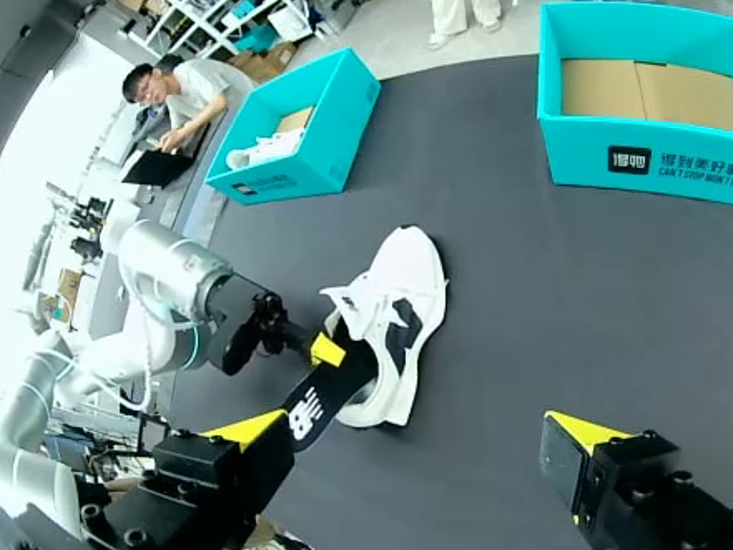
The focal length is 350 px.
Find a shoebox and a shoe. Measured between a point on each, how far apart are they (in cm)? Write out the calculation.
Shoebox: at (334, 85), depth ≈ 58.6 cm
Shoe: at (389, 309), depth ≈ 43.1 cm
Difference in the image plane ≈ 44.4 cm
Depth difference = 58.6 − 43.1 = 15.5 cm
Distance = √(difference in the image plane² + depth difference²) = √(44.4² + 15.5²) = 47.0 cm
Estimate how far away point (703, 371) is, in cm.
31.0
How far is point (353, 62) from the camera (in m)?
0.62
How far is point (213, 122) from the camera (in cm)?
126.2
